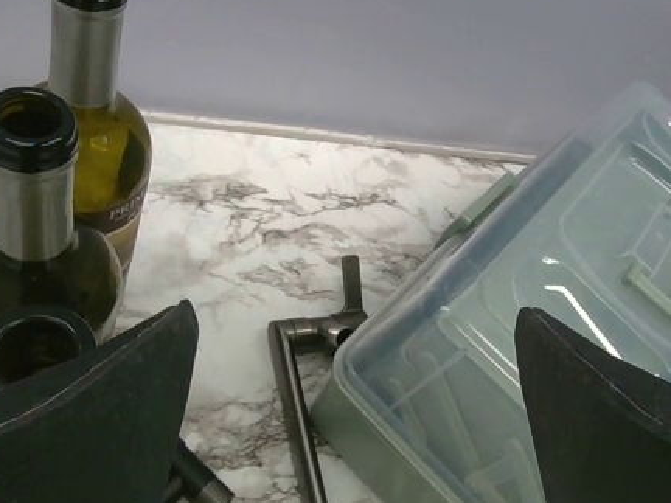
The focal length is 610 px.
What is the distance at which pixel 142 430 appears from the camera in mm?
119

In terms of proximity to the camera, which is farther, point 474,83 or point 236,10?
point 474,83

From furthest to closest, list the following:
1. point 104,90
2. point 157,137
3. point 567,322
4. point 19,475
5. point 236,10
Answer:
1. point 157,137
2. point 236,10
3. point 567,322
4. point 104,90
5. point 19,475

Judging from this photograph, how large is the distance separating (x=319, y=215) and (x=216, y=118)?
0.469 feet

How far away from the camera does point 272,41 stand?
562 millimetres

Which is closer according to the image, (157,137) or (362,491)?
(362,491)

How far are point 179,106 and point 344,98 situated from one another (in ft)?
0.546

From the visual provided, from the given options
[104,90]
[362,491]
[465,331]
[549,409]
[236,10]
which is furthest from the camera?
[236,10]

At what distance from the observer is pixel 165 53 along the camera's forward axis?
550mm

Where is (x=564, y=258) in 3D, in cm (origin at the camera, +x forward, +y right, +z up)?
(38.0, 14.7, -0.5)

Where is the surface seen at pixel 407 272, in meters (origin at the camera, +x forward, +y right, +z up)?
(0.608, 0.073, -0.021)

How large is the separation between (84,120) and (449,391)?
24.1 cm

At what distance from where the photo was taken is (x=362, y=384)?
1.277ft

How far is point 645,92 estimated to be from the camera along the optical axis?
21.39 inches

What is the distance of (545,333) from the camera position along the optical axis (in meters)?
0.122

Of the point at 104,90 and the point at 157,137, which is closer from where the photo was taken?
the point at 104,90

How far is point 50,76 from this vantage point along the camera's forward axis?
0.945 ft

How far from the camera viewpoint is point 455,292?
341 millimetres

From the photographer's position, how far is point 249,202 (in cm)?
58.2

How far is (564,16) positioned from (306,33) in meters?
0.268

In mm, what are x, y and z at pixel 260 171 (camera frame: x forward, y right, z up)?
(607, -73, 79)

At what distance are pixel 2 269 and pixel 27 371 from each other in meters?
0.101
